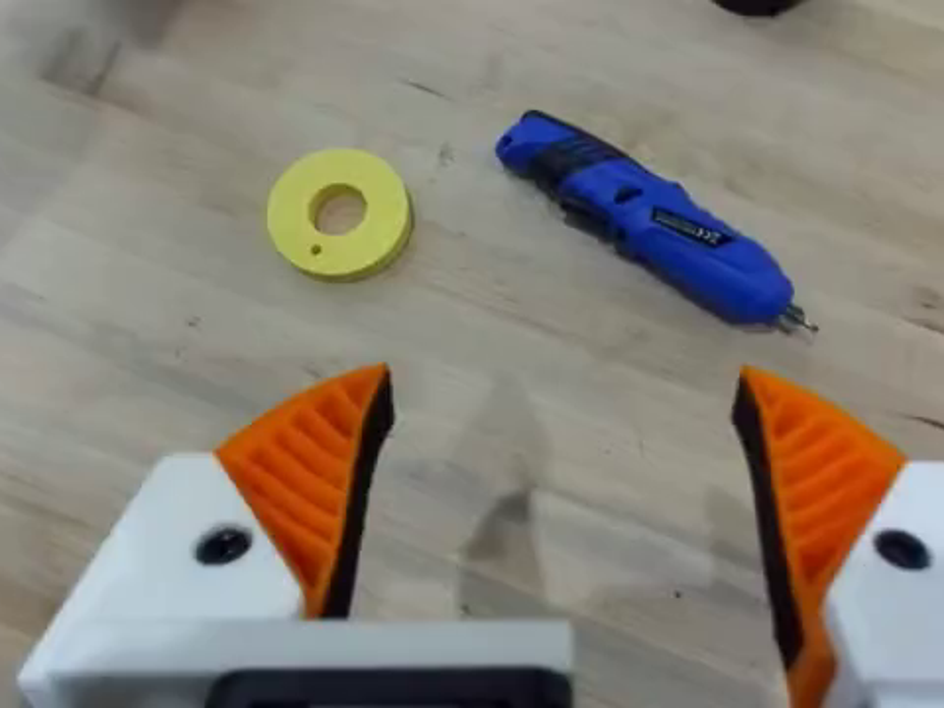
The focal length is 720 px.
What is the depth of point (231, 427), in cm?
42.8
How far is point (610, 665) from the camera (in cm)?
39.3
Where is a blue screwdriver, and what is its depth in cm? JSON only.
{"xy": [628, 205], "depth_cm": 42.8}
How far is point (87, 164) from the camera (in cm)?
47.8
